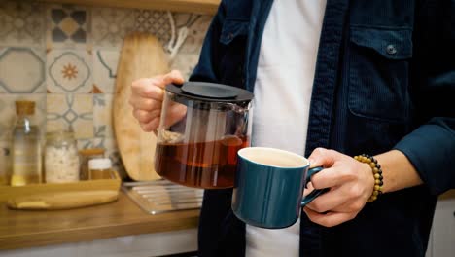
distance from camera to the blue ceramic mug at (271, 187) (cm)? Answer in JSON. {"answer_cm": 89.8}
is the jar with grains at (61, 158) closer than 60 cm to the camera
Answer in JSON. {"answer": false}
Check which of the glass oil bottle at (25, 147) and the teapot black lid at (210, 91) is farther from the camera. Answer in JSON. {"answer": "glass oil bottle"}
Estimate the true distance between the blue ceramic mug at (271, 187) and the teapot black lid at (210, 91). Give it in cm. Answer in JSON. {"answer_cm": 17.6}
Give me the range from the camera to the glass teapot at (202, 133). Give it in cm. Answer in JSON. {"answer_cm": 99.9}
